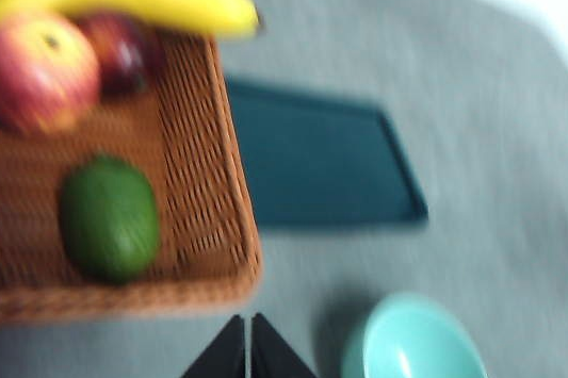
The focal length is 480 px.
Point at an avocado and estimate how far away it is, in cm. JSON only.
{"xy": [110, 218], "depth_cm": 27.3}
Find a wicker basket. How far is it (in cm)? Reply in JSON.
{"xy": [210, 148], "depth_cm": 35.0}
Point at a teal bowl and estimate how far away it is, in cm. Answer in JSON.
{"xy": [419, 375], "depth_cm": 39.9}
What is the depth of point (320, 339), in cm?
37.9
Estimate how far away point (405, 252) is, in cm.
47.9
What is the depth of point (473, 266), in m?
0.52
